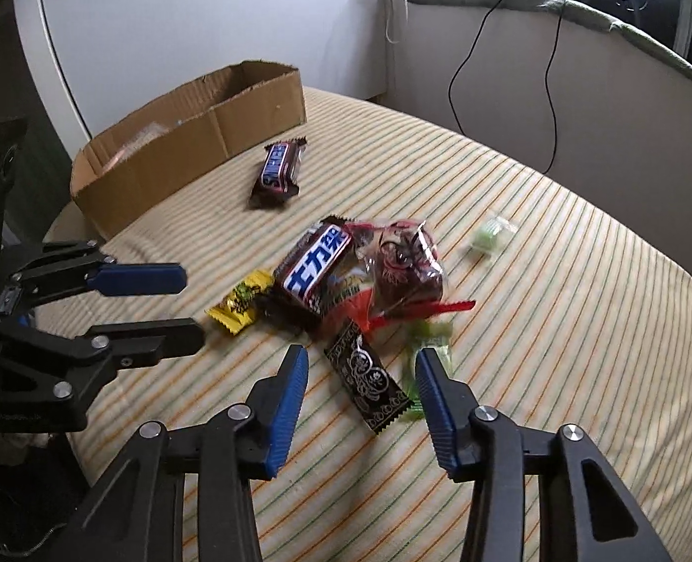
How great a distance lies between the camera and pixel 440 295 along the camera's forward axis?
0.14 metres

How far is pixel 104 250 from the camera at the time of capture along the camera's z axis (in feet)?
0.72

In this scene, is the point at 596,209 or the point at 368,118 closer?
the point at 596,209

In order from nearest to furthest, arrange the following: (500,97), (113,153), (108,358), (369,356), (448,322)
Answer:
(108,358) < (369,356) < (448,322) < (113,153) < (500,97)

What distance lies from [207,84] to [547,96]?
53.7 cm

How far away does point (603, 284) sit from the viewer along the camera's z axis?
15.5cm

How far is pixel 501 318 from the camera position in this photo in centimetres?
15.5

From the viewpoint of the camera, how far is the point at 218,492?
0.05 meters

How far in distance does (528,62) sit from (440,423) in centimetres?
55.8

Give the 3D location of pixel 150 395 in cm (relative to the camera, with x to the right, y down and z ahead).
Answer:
(-11.5, 6.6, 14.3)

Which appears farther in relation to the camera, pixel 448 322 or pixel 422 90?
pixel 422 90

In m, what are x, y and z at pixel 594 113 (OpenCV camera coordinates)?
(0.403, -0.275, 0.316)

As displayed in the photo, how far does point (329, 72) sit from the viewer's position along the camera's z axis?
50.7 centimetres

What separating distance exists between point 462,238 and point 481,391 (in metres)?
0.10

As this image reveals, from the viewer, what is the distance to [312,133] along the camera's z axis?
28.4 cm

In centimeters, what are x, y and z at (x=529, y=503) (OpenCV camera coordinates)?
(8.4, 10.5, 9.5)

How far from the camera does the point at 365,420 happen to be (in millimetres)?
131

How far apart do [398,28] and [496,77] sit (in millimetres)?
237

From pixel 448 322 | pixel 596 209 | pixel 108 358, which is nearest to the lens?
pixel 108 358

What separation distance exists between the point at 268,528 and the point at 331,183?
0.23 metres

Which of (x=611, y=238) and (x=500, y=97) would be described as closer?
(x=611, y=238)

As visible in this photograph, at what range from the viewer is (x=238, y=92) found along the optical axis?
36.0cm

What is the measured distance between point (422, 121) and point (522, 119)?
310 mm
